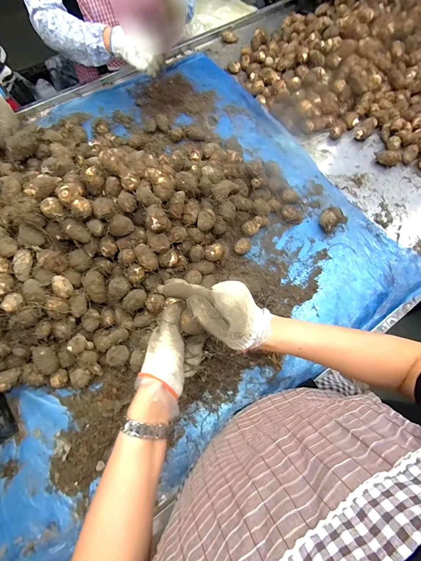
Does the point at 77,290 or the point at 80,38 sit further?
the point at 80,38

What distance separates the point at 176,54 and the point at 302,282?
2.902 ft

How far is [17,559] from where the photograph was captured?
17.05 inches

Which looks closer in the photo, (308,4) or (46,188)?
(46,188)

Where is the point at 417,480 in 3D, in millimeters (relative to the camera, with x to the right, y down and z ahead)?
(143, 138, 187)

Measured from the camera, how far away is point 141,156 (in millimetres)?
556

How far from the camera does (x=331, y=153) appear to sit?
0.768 meters

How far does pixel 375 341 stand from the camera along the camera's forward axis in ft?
1.185

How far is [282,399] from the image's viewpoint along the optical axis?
381 millimetres

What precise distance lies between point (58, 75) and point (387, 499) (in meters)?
1.774

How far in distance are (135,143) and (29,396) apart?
0.652 metres

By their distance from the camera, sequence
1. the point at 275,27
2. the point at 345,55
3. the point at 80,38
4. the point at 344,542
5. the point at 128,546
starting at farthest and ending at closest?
the point at 275,27
the point at 345,55
the point at 80,38
the point at 128,546
the point at 344,542

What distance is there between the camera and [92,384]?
0.533 metres

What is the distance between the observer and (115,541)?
0.268 metres

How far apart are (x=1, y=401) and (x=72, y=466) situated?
18.2cm

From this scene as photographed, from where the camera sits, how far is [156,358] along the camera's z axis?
0.336 meters

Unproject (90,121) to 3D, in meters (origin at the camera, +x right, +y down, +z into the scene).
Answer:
(-0.352, -0.467, 0.795)

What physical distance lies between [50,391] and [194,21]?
149.4 cm

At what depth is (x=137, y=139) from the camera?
2.445 feet

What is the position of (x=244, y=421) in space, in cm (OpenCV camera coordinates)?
(4.5, 18.6, 35.6)

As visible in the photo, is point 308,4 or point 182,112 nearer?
point 182,112

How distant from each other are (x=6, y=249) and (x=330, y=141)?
33.58 inches

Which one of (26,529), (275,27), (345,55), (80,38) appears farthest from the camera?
(275,27)
